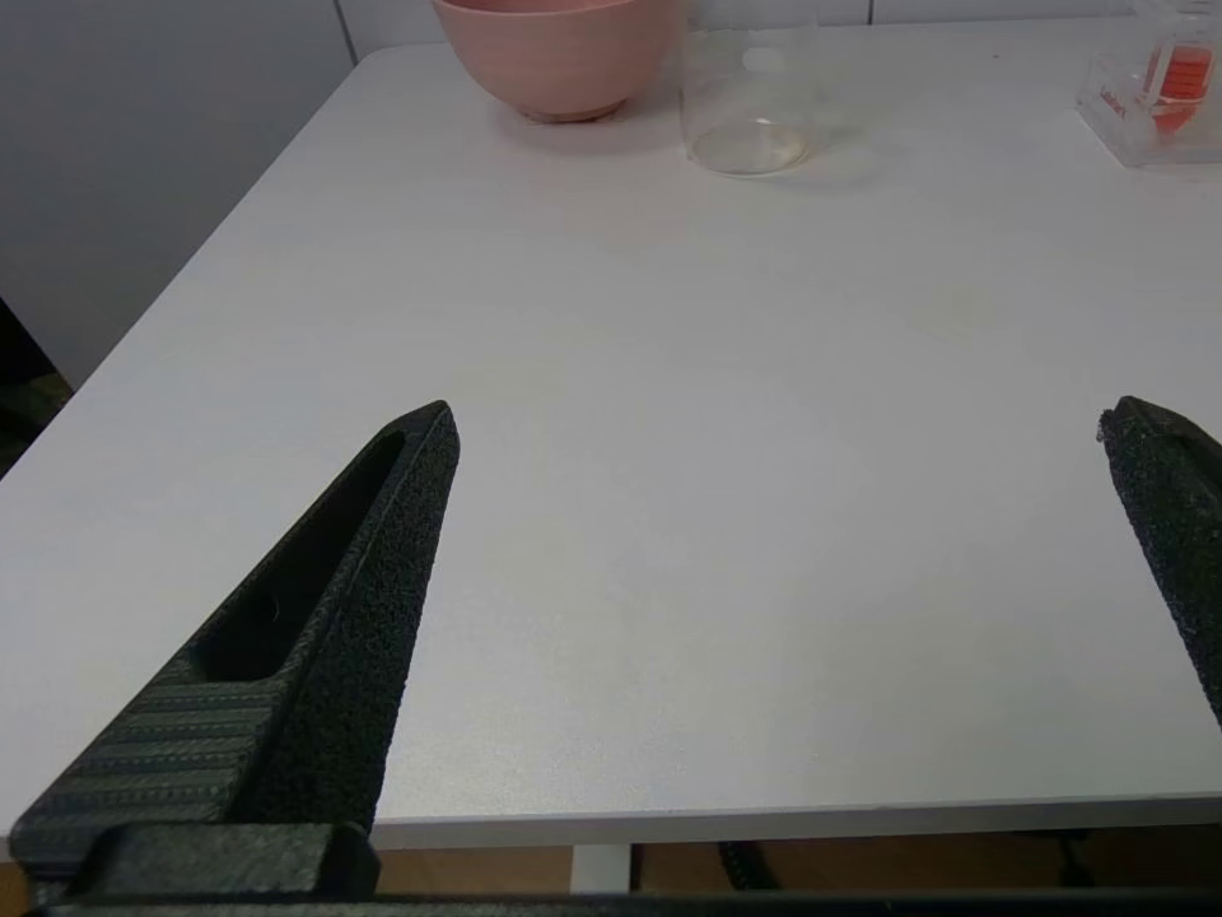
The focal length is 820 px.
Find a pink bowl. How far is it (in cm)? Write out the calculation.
Location: (560, 55)
Endpoints: (461, 61), (661, 61)
Apparent size = 661 - 461 = 200 px
Real size ≈ 11.7 cm
Depth = focal length * real size / apparent size = 820 * 11.7 / 200 = 48.0 cm
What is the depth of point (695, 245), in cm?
40.0
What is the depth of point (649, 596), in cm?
25.8
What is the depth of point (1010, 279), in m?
0.369
